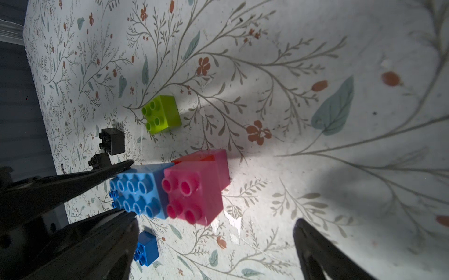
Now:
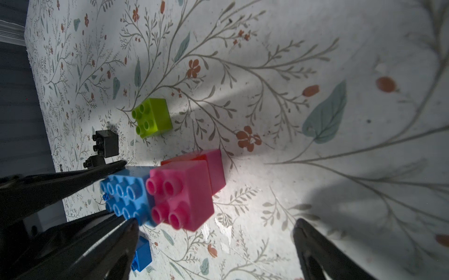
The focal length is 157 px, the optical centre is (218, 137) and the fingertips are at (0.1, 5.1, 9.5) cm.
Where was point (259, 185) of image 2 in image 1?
[269, 177]
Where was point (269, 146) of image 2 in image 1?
[279, 139]
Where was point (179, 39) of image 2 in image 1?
[189, 38]
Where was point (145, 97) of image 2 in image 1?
[153, 95]
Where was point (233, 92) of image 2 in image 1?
[243, 88]
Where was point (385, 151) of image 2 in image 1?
[389, 141]
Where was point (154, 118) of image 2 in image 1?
[165, 114]
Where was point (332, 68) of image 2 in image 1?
[340, 64]
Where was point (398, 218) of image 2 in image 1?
[402, 202]
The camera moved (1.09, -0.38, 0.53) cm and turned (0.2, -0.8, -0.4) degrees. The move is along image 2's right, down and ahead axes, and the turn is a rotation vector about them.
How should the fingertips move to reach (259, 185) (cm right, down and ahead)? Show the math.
In image 1: (269, 177)
Lens distortion: small
Without the rotation = (269, 177) rotated by (-0.2, 0.8, 0.4) degrees = (271, 178)
Parallax in x = 271 - 259 = 12 px
Pixels from centre = 271 - 218 = 53 px
Depth = (focal length * move right - pixels from centre * move ahead) / parallax = (157 * 1.09 - 53 * 0.53) / 12 = (171.13 - 28.09) / 12 = 143.04 / 12 = 11.9 cm
Right of the camera ≈ 3.2 cm
Down from the camera ≈ 3.4 cm
Offset = (right, down, depth) - fingertips = (3.2, 3.4, 11.9) - (0.1, 5.1, 9.5) = (3.1, -1.7, 2.4) cm
Between the fingers? no
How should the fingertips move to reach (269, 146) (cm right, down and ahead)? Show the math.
In image 1: (279, 139)
Lens distortion: small
Without the rotation = (279, 139) rotated by (-0.2, 0.8, 0.4) degrees = (282, 140)
Parallax in x = 282 - 269 = 13 px
Pixels from centre = 282 - 218 = 64 px
Depth = (focal length * move right - pixels from centre * move ahead) / parallax = (157 * 1.09 - 64 * 0.53) / 13 = (171.13 - 33.92) / 13 = 137.21 / 13 = 10.6 cm
Right of the camera = (x - centre x) * depth / focal length = (269 - 218) * 10.6 / 157 = 3.4 cm
Down from the camera = (y - centre y) * depth / focal length = (146 - 137) * 10.6 / 157 = 0.6 cm
Offset = (right, down, depth) - fingertips = (3.4, 0.6, 10.6) - (0.1, 5.1, 9.5) = (3.3, -4.5, 1.1) cm
Between the fingers? no
